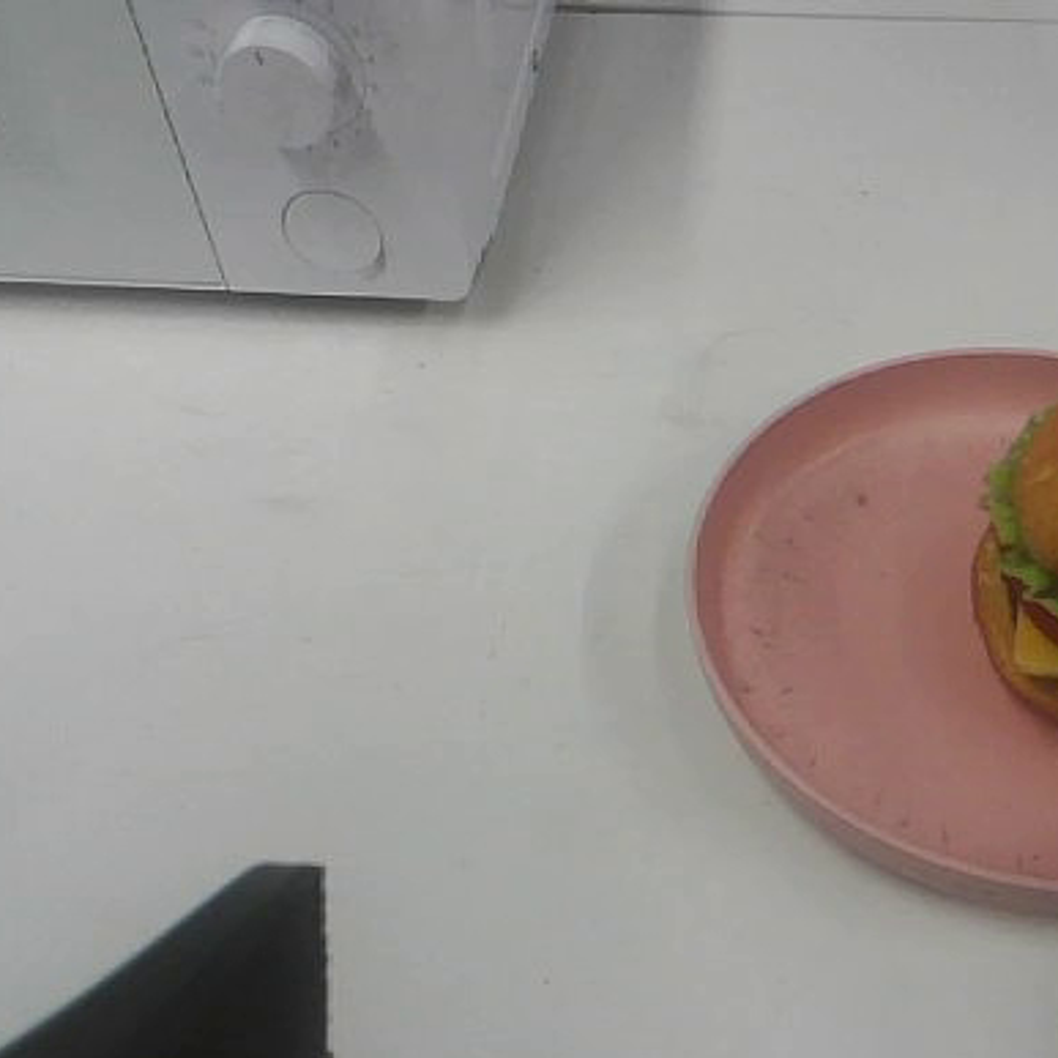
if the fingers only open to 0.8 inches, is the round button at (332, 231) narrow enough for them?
no

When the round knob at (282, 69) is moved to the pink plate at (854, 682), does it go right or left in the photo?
right

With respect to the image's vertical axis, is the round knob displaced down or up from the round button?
up

